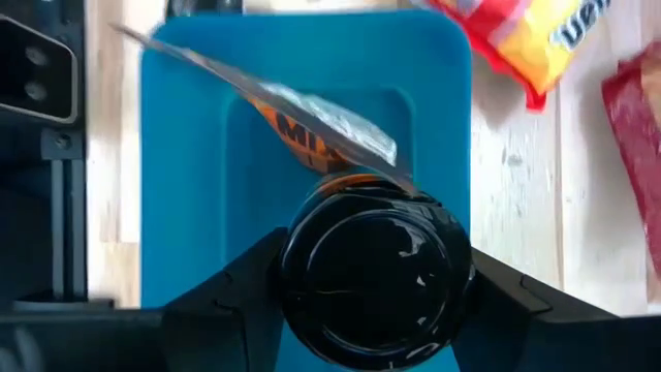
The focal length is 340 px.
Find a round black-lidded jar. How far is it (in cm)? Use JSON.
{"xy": [376, 272], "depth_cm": 7.2}
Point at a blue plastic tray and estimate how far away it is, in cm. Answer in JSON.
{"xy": [195, 155], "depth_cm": 17.6}
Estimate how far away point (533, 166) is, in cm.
18.6
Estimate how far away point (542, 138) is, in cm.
18.6
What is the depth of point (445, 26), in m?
0.123
